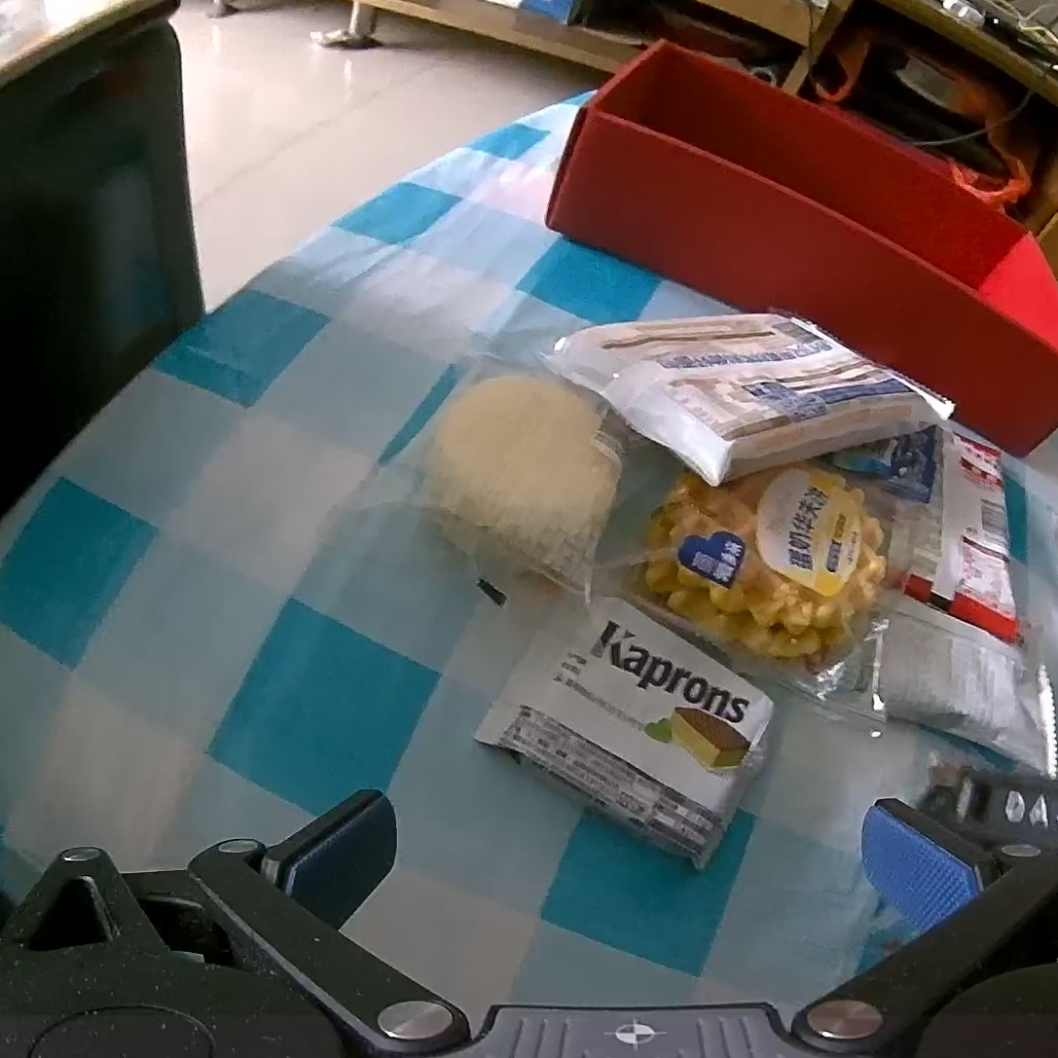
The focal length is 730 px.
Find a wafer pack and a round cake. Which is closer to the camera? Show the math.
Wafer pack: at (753, 389), depth ≈ 23.3 cm
Round cake: at (520, 477), depth ≈ 19.8 cm
Compare the depths: 19.8 < 23.3
Closer to the camera: round cake
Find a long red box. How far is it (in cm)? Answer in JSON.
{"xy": [812, 234], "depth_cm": 28.1}
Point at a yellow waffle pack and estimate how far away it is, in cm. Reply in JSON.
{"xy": [763, 565], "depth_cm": 21.4}
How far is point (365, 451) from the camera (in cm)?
23.5
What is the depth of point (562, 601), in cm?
22.9
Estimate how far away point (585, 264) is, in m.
0.308
